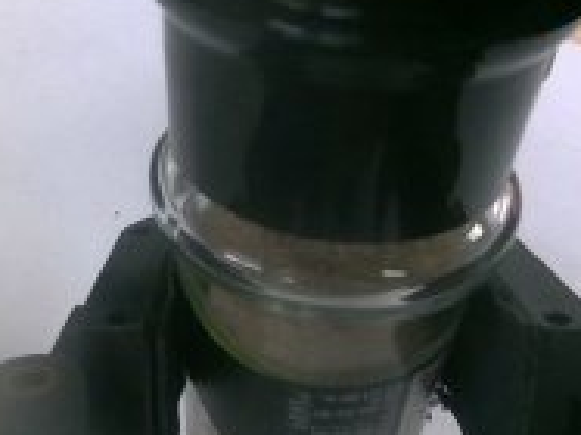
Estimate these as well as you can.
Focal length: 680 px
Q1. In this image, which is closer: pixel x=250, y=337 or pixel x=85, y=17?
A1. pixel x=250, y=337

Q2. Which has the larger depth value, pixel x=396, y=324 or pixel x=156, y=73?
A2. pixel x=156, y=73

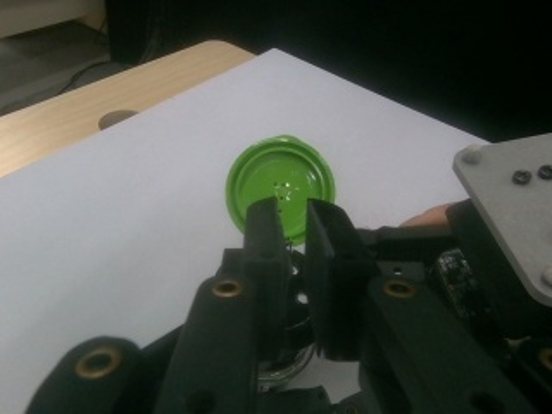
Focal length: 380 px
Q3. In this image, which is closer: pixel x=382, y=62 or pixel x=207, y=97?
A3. pixel x=207, y=97

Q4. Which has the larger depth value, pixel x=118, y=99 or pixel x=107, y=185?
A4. pixel x=118, y=99

